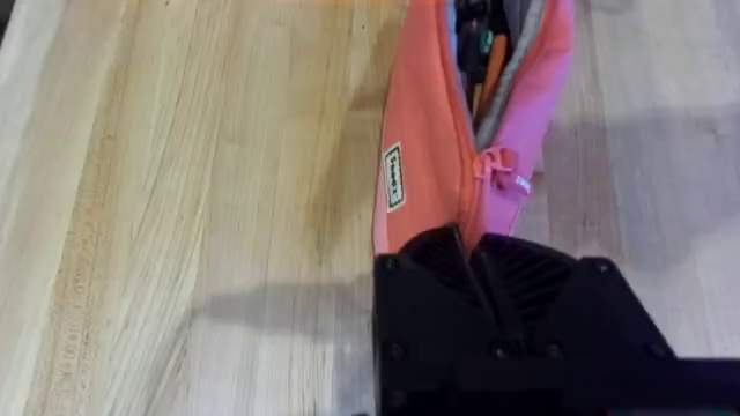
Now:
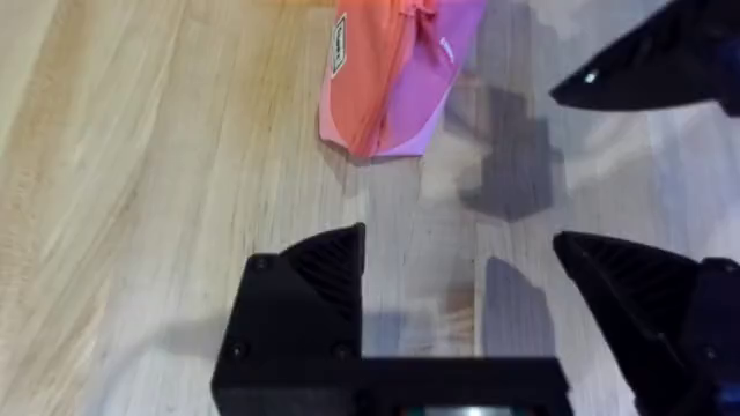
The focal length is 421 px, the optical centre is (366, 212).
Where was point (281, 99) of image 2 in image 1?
[329, 225]
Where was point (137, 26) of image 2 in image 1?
[170, 153]
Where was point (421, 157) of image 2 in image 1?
hidden
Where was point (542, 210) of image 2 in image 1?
hidden
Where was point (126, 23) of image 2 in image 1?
[159, 152]
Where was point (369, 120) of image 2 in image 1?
hidden
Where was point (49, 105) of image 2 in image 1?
[89, 256]
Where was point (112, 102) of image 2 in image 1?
[152, 245]
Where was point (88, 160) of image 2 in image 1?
[133, 316]
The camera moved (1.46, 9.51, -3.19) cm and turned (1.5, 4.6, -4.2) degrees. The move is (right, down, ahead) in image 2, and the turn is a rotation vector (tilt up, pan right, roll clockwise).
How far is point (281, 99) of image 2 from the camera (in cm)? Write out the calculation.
Match in image 1: (329, 225)
Lens distortion: small
Corrected for the turn = (329, 225) rotated by (-1.5, -4.6, 4.2) degrees = (293, 232)
Parallax in y = 232 - 99 = 133 px
Pixels from centre = 232 - 212 = 20 px
Depth = (focal length × move down - pixels from centre × move ahead) / parallax = (421 × 9.51 - 20 × (-3.19)) / 133 = (4003.71 - (-63.8)) / 133 = 4067.51 / 133 = 30.6 cm
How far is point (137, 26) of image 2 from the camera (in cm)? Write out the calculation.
Match in image 1: (170, 153)
Lens distortion: small
Corrected for the turn = (170, 153) rotated by (-1.5, -4.6, 4.2) degrees = (133, 146)
Parallax in y = 146 - 26 = 120 px
Pixels from centre = 146 - 212 = -66 px
Depth = (focal length × move down - pixels from centre × move ahead) / parallax = (421 × 9.51 - (-66) × (-3.19)) / 120 = (4003.71 - 210.54) / 120 = 3793.17 / 120 = 31.6 cm
